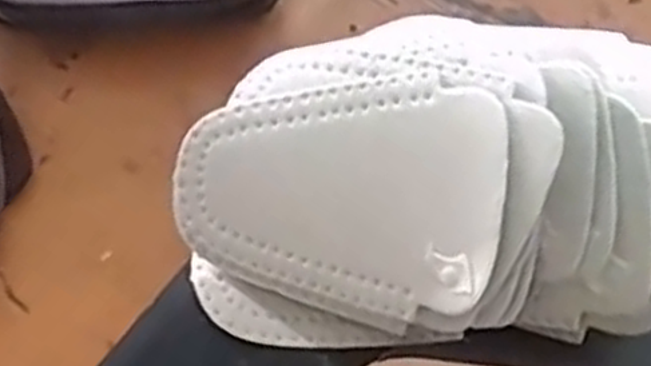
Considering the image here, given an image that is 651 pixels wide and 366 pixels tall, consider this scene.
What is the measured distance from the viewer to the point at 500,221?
1.120ft

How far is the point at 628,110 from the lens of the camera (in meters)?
0.354

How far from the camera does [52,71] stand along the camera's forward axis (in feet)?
1.499

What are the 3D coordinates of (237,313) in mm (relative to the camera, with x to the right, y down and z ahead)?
(-34, 51, 383)

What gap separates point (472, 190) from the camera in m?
0.347

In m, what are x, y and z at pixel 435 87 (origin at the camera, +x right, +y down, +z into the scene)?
(0.040, -0.035, 0.359)

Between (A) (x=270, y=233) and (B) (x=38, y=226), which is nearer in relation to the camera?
(A) (x=270, y=233)

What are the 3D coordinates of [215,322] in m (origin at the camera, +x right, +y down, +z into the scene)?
(-0.042, 0.054, 0.383)

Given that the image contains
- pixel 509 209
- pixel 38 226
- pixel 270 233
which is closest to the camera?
pixel 509 209

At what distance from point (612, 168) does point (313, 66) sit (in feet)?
0.392

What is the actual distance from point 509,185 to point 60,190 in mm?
201

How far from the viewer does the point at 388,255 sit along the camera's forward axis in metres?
0.359

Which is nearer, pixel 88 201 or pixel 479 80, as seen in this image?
pixel 479 80

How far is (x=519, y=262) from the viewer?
1.136ft

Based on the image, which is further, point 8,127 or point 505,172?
point 8,127

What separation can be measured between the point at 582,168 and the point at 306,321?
12.1 cm

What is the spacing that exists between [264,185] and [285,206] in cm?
1.2

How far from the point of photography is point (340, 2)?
1.547 ft

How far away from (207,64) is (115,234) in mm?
90

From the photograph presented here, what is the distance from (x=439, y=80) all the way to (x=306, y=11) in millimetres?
127

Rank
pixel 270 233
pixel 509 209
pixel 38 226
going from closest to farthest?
pixel 509 209 → pixel 270 233 → pixel 38 226

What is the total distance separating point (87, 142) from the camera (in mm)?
443

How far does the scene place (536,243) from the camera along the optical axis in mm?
352
